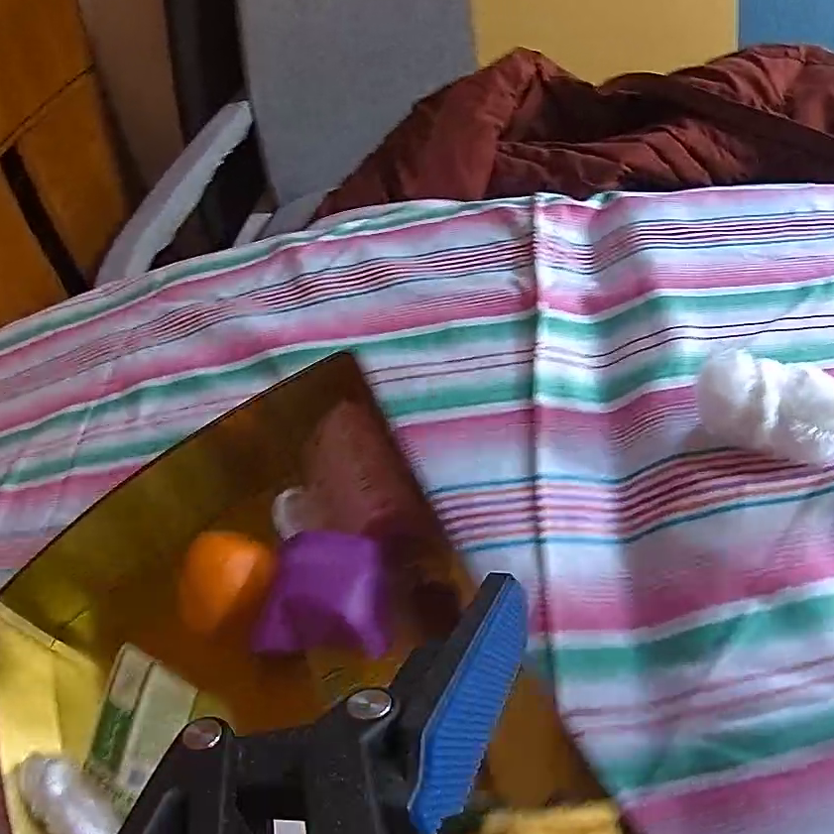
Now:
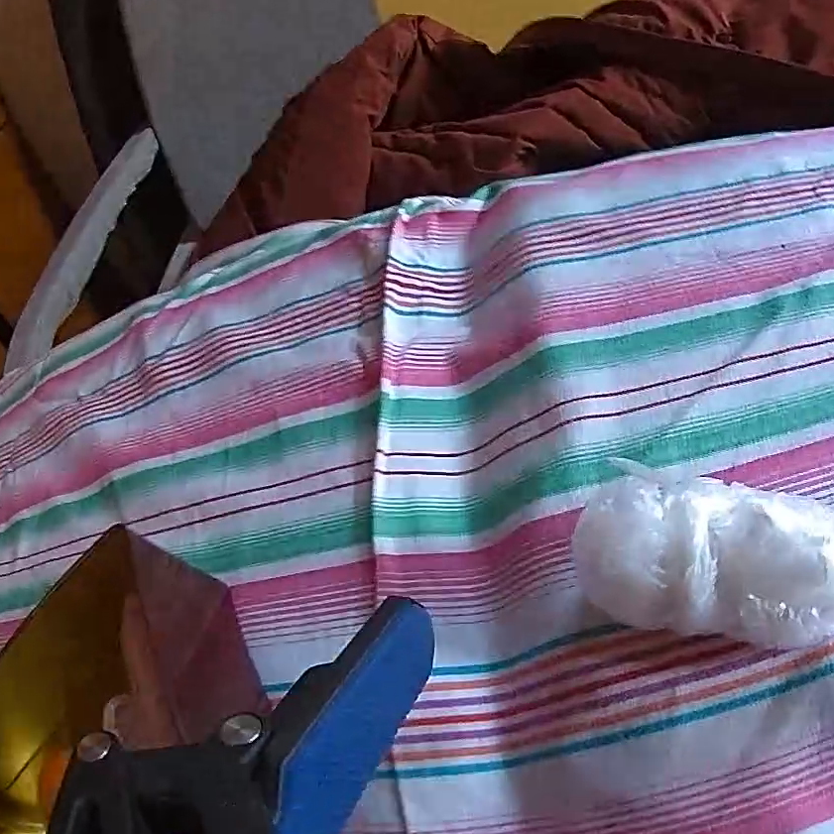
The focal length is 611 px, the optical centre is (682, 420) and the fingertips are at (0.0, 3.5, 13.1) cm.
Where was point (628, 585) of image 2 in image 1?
[727, 405]
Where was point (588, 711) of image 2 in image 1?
[686, 498]
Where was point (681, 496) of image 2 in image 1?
[755, 363]
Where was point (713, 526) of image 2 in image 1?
[778, 377]
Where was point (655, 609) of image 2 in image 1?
[740, 420]
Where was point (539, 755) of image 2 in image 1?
[648, 529]
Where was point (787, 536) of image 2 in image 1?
[819, 386]
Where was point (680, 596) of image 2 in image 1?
[755, 414]
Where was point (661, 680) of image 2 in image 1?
[735, 481]
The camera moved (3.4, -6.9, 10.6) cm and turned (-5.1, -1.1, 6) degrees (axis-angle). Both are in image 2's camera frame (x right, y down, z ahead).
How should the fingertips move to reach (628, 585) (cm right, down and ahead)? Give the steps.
In image 1: (727, 405)
Lens distortion: small
Corrected for the turn = (727, 405) rotated by (5.1, 1.1, -6) degrees = (734, 345)
Parallax in y = 345 - 585 = -240 px
Pixels from centre = 345 - 420 = -75 px
Depth = (focal length · move down - pixels from centre · move ahead) / parallax = (611 · (-6.9) - (-75) · 10.6) / (-240) = (-4215.9 - (-795)) / (-240) = -3420.9 / (-240) = 14.3 cm
Right of the camera = (x - centre x) · depth / focal length = (628 - 682) · 14.3 / 611 = -1.3 cm
Down from the camera = (y - centre y) · depth / focal length = (585 - 420) · 14.3 / 611 = 3.9 cm
From the fingertips = (right, down, depth) - fingertips = (-1.3, 3.9, 14.3) - (0.0, 3.5, 13.1) = (-1.3, 0.4, 1.2) cm
Between the fingers? maybe
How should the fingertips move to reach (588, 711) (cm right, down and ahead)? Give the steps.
In image 1: (686, 498)
Lens distortion: too large to triangulate
Depth by eye ≈ 15.2 cm
Right of the camera ≈ -2.6 cm
Down from the camera ≈ 7.9 cm
From the fingertips = (right, down, depth) - fingertips = (-2.6, 7.9, 15.2) - (0.0, 3.5, 13.1) = (-2.6, 4.4, 2.1) cm
Between the fingers? no
